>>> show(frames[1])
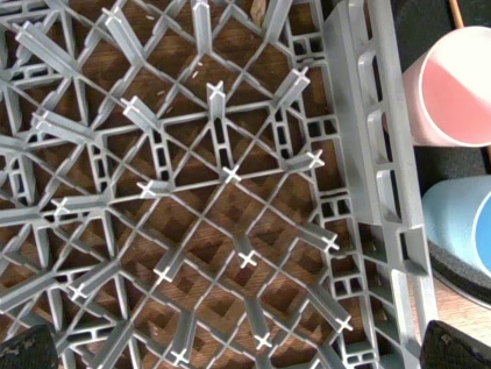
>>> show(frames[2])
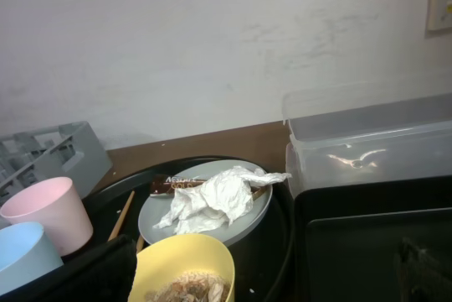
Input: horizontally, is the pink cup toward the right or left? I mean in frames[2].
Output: Left.
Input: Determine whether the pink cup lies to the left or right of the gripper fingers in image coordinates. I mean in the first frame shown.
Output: Right.
